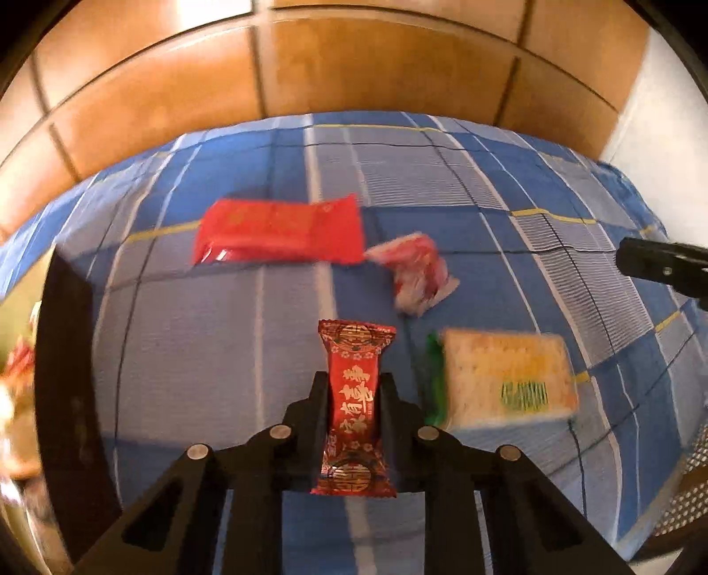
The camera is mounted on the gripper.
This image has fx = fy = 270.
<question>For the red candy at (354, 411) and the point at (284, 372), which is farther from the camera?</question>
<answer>That would be the point at (284, 372).</answer>
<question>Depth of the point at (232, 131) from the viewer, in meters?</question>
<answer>0.260 meters, roughly.</answer>
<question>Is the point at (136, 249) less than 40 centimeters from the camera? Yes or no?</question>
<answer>yes</answer>
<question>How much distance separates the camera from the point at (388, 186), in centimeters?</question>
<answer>Around 21.2 centimeters.</answer>
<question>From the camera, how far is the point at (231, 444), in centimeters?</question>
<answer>That's 10.9 centimeters.</answer>
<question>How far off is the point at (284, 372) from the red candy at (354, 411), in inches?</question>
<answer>~1.8 inches</answer>
